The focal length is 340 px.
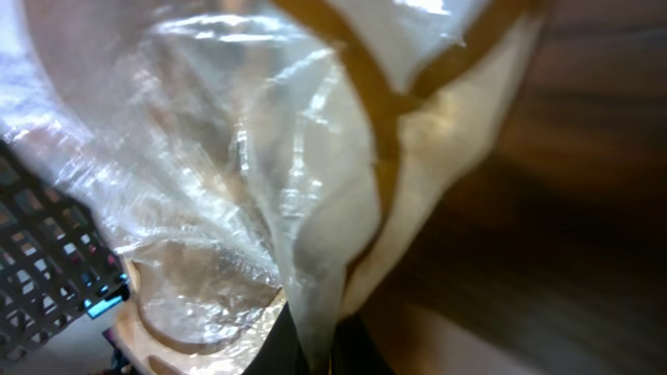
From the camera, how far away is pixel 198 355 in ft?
0.395

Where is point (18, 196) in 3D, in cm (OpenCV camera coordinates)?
(-31.3, 1.0, 33.5)

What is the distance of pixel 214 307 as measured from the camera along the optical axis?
118 mm

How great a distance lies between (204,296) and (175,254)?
0.018 meters

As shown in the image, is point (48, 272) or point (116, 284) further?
point (116, 284)

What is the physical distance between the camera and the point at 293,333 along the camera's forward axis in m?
0.069

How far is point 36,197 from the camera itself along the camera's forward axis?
34.7 cm

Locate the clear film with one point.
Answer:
(313,302)

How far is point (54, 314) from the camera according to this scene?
1.235 ft

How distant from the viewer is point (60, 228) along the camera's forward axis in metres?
0.368

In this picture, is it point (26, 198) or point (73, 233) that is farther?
point (73, 233)

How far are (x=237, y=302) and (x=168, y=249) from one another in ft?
0.102

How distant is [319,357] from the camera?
74 millimetres

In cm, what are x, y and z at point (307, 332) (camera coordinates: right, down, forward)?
(-0.5, 3.2, 7.4)

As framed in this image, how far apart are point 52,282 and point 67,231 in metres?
0.057

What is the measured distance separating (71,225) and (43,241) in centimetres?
2.8

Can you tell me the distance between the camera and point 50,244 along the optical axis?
0.363 m

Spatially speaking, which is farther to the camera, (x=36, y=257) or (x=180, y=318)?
(x=36, y=257)
